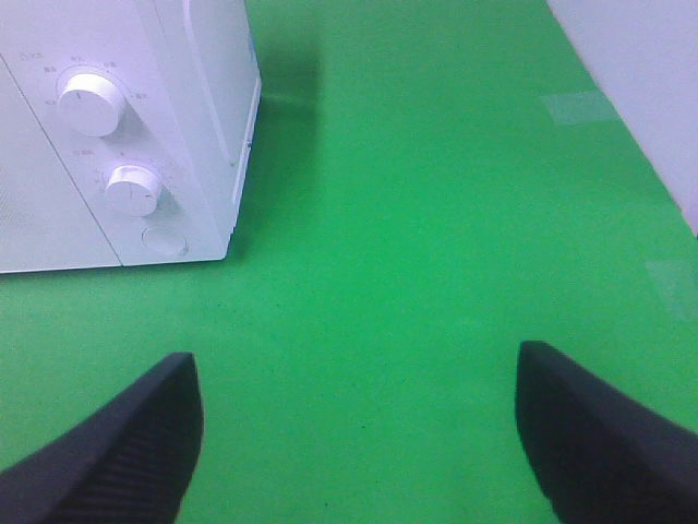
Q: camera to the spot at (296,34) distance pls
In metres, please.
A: Approximately 0.765 m
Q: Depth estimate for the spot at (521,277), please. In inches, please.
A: Approximately 18.8 in
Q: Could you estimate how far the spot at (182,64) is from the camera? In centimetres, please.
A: Approximately 37.9 cm
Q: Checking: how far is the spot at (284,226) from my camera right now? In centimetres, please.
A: Approximately 52.0 cm
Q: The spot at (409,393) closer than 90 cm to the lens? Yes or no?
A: Yes
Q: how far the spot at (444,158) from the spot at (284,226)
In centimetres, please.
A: Approximately 19.1 cm
